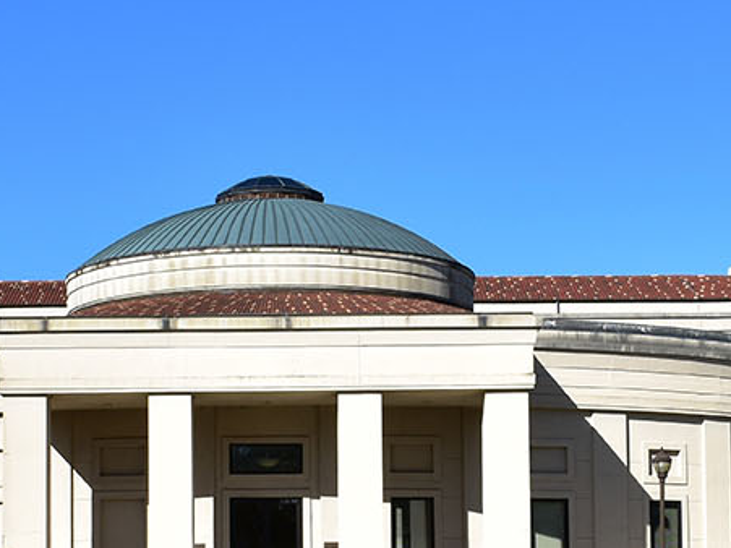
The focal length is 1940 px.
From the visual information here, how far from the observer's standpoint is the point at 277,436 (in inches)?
1502

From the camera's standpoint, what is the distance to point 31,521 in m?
34.9

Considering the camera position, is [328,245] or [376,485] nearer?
[376,485]

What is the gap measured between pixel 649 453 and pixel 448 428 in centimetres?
433

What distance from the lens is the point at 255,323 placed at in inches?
1382

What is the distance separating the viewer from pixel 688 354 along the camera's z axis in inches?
1593

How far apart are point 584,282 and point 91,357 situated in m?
33.5

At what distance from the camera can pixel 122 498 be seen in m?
38.1

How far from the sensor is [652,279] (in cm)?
6601

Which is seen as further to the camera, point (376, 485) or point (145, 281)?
point (145, 281)

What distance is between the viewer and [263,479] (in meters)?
38.1

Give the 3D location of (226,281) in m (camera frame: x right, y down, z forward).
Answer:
(-3.12, 0.16, 43.24)

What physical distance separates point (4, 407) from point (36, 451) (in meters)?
1.09

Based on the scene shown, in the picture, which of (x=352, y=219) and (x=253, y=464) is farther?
(x=352, y=219)

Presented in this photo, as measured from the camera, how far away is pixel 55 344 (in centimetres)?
3495

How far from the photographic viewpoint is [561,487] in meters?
38.9

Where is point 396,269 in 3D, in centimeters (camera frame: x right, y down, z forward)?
(69, -9, 4430)

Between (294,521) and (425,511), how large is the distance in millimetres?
2689

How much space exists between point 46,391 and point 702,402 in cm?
1402

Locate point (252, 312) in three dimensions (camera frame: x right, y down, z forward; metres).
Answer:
(-2.28, 0.76, 38.74)

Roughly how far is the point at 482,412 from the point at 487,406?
1956 millimetres
